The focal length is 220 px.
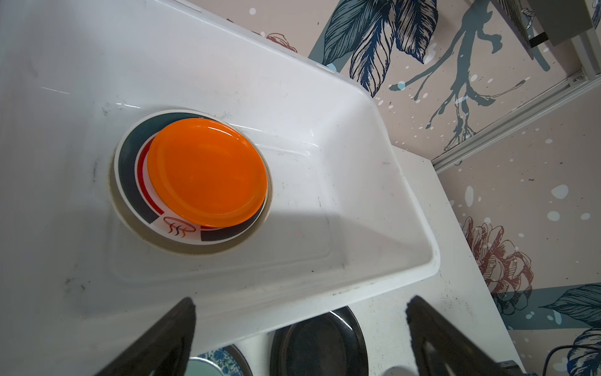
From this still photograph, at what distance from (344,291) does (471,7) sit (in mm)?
546

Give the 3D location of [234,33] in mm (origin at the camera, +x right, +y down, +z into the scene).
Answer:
(-83, -180, 267)

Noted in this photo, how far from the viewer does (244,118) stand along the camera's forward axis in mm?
380

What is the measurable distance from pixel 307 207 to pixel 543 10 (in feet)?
1.293

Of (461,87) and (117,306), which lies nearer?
(117,306)

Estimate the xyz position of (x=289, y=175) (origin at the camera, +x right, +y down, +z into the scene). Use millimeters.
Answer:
(-21, -23, 402)

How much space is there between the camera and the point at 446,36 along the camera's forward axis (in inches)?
17.70

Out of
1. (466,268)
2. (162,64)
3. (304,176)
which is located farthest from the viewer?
(466,268)

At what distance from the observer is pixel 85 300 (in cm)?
20.7

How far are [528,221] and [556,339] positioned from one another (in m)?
0.269

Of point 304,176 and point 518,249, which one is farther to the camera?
point 518,249

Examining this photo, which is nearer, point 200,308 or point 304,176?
point 200,308

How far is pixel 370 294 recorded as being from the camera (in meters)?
0.202

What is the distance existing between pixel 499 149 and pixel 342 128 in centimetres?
59.8

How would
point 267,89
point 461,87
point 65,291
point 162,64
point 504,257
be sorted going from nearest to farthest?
point 65,291 < point 162,64 < point 267,89 < point 461,87 < point 504,257

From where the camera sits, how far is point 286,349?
0.272 metres

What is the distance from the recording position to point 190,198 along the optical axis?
0.817 feet

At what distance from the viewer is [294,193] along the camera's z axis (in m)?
0.391

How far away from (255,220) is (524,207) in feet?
2.526

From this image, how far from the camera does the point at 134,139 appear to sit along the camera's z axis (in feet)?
0.804

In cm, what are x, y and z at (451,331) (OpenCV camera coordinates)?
(5.0, 4.4, 7.3)

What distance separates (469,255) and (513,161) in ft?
0.978

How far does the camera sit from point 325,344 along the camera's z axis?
1.001 ft
